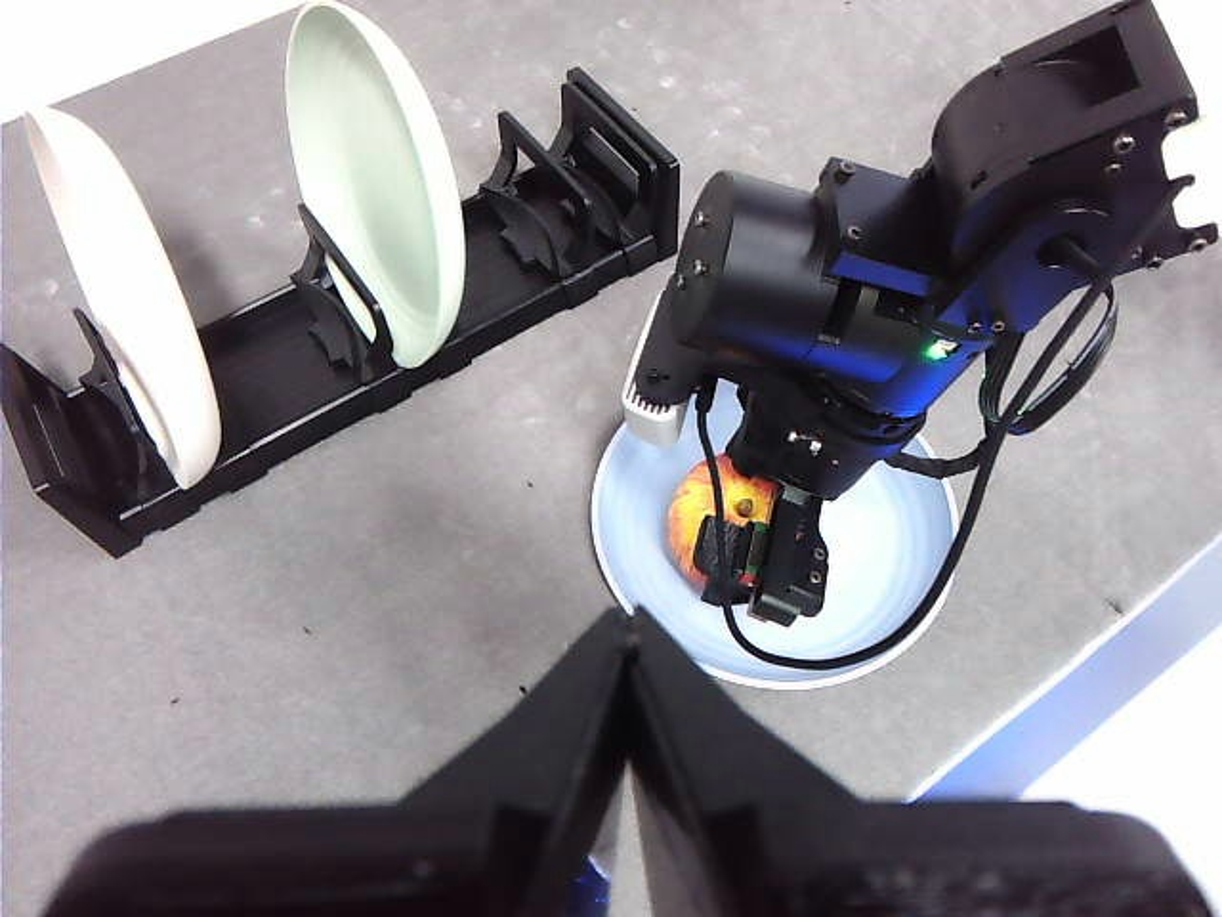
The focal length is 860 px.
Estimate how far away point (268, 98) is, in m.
0.70
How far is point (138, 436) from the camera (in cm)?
50.5
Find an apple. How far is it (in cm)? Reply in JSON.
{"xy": [694, 520], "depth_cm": 45.8}
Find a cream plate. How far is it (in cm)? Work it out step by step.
Location: (115, 289)
Edges: (47, 109), (207, 473)
Size in the image = √((207 - 47)² + (473 - 109)²) = 398 px
Physical size ≈ 17.9 cm
Distance from the camera = focal length × physical size / size in the image = 860 × 17.9 / 398 = 38.7 cm
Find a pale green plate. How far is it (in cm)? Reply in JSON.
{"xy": [375, 170], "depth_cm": 51.7}
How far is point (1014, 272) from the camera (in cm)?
27.1
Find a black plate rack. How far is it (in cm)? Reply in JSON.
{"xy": [478, 304], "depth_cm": 58.1}
